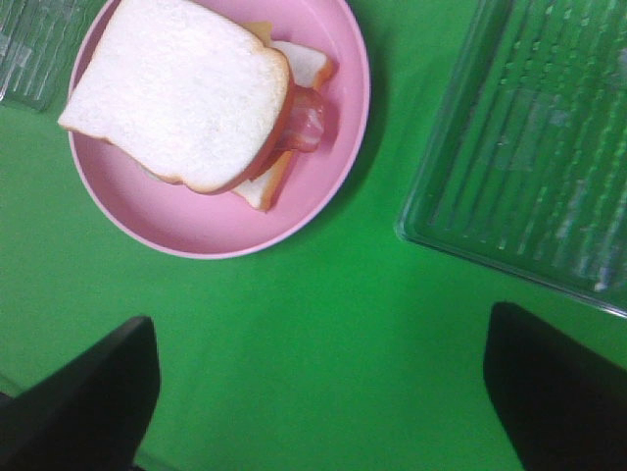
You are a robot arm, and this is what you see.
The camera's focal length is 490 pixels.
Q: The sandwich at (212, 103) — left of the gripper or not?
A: Yep.
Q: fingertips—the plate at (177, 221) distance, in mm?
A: Around 242mm to the plate at (177, 221).
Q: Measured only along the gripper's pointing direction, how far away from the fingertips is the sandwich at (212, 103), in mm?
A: Approximately 200mm.
